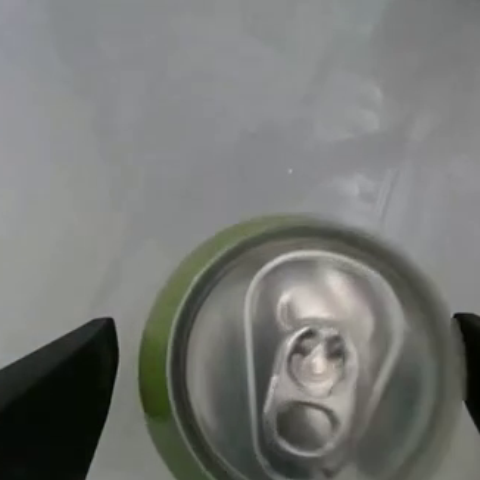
**distance from camera to the can?**
The can lies at roughly 0.090 m from the camera.

